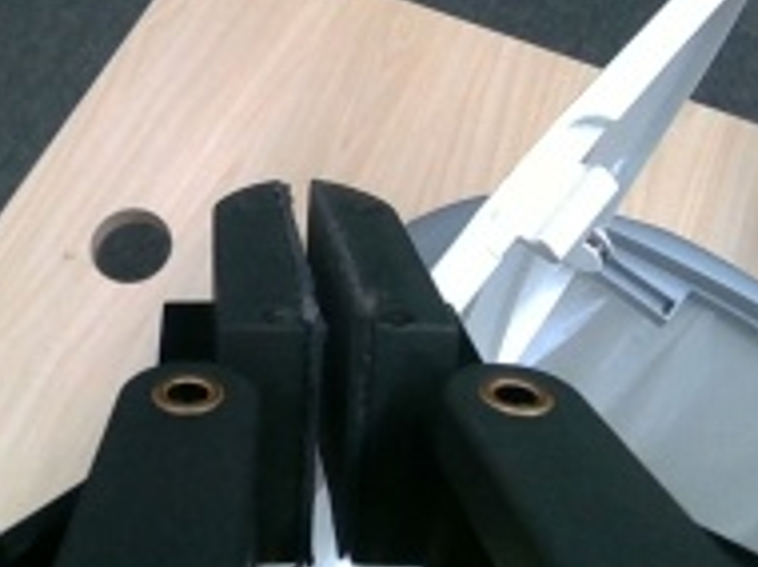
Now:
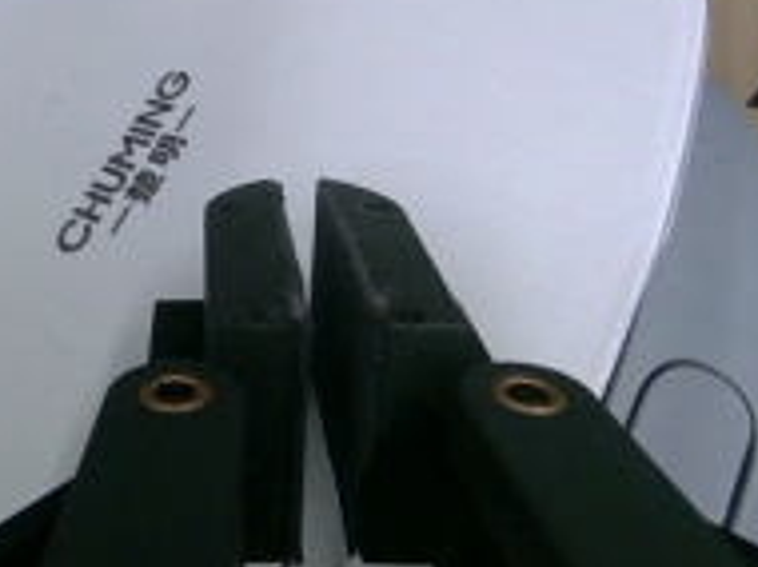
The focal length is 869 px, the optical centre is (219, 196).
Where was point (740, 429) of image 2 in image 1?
out of view
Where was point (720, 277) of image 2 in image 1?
out of view
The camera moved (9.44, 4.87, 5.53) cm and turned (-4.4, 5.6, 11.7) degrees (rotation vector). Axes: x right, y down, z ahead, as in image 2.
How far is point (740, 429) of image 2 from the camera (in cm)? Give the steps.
In image 1: out of view, so can't triangulate
Estimated depth ≈ 14.3 cm
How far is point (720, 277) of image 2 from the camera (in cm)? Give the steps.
In image 1: out of view, so can't triangulate
Estimated depth ≈ 15.2 cm
